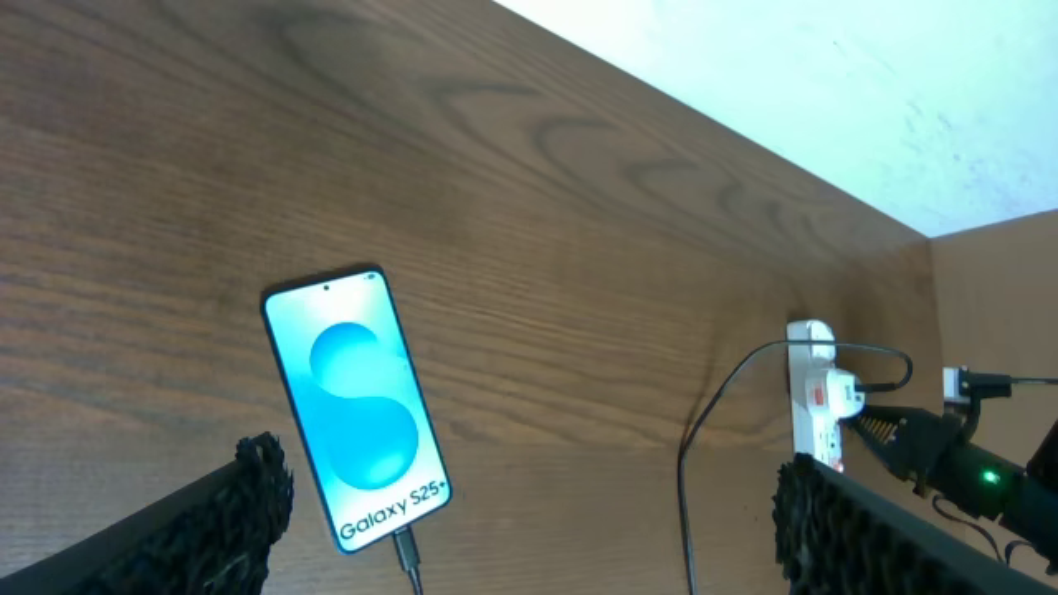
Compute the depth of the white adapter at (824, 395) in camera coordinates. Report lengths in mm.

Approx. 540mm

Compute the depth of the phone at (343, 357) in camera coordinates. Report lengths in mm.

Approx. 319mm

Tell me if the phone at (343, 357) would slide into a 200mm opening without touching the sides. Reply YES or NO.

YES

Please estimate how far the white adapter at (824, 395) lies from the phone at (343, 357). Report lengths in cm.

Approx. 46.8cm

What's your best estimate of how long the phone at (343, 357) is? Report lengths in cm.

Approx. 15.9cm

